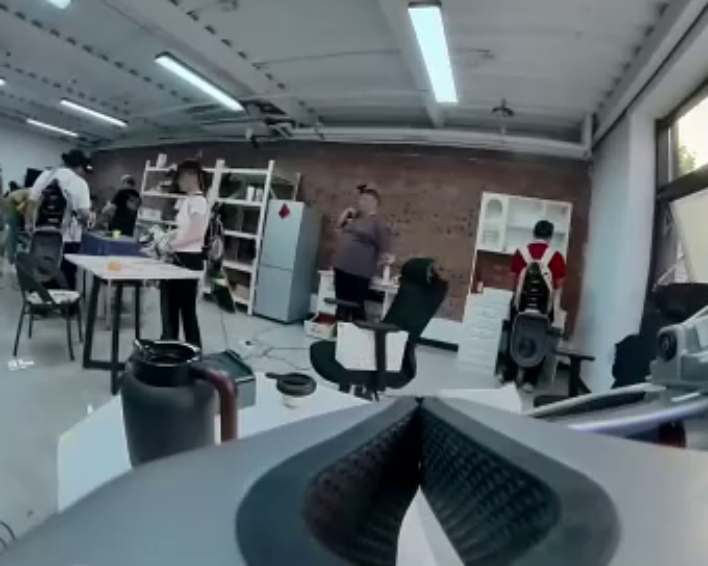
Which object, the spot at pixel (182, 140) or the cup near (169, 400), has more distance to the camera? Reply in plain English.

Checking the spot at pixel (182, 140) against the cup near (169, 400), the farther from the camera turns out to be the spot at pixel (182, 140).

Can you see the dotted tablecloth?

no

Which one's nearer, the spot at pixel (425, 250) or the spot at pixel (515, 103)? Reply in plain English.

Between the spot at pixel (425, 250) and the spot at pixel (515, 103), the one more in the foreground is the spot at pixel (515, 103).

